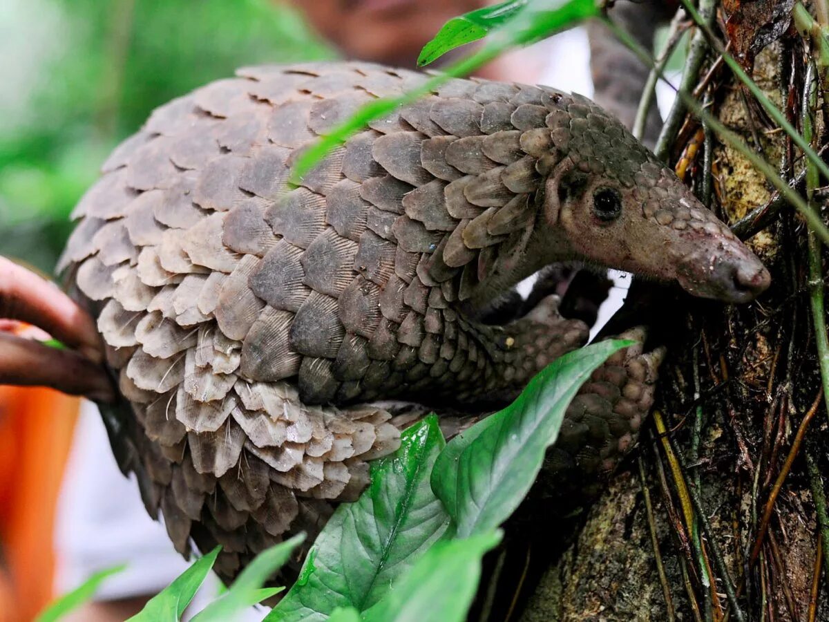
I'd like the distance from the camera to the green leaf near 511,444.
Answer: 40.5 centimetres
